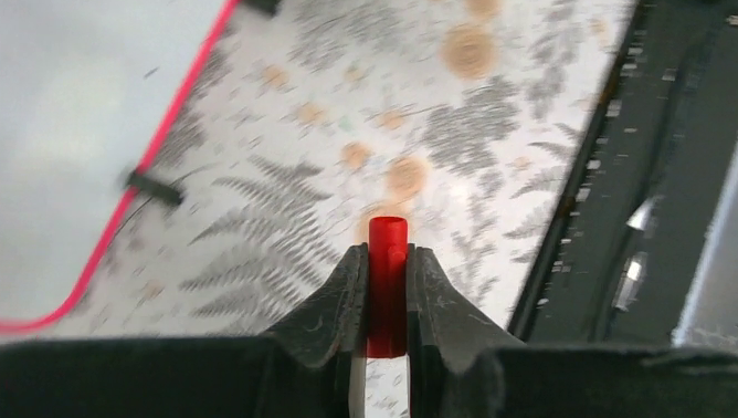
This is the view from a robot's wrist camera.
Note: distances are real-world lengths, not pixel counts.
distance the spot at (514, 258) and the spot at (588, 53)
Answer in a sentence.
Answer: The 3D distance between the spot at (514, 258) and the spot at (588, 53) comes to 6.8 in.
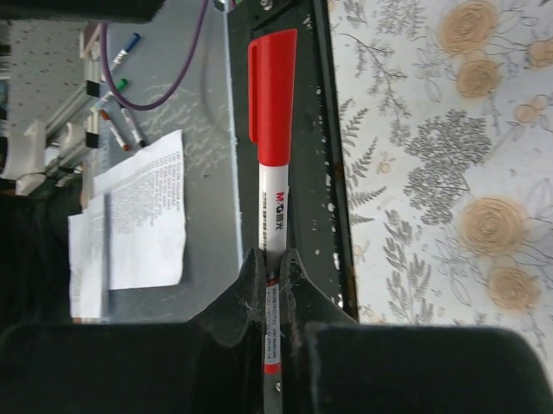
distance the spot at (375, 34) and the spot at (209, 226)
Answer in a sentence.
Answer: The 3D distance between the spot at (375, 34) and the spot at (209, 226) comes to 10.8 in.
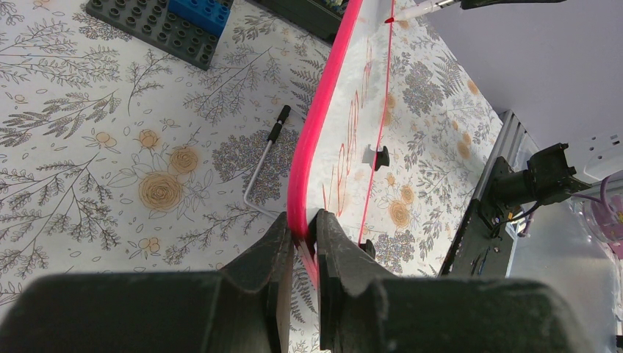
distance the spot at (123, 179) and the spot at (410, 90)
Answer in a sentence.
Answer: The 3D distance between the spot at (123, 179) and the spot at (410, 90) comes to 20.0 in.
